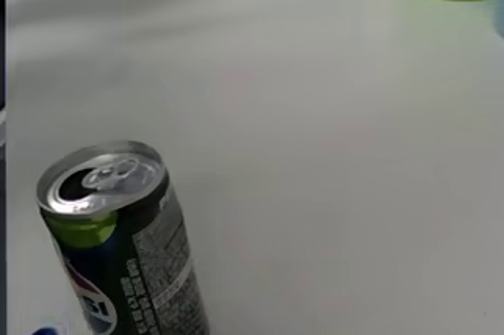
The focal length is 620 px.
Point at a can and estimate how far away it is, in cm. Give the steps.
Pixel: (119, 229)
Edge pixels: (73, 286), (187, 237)
Size in the image = sqrt((187 - 73)**2 + (286 - 237)**2) = 124 px
Real size ~ 5.1 cm
Distance = focal length * real size / size in the image = 620 * 5.1 / 124 = 25.5 cm
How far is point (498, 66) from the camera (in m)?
0.513
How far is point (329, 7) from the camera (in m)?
0.668
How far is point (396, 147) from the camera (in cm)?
42.6
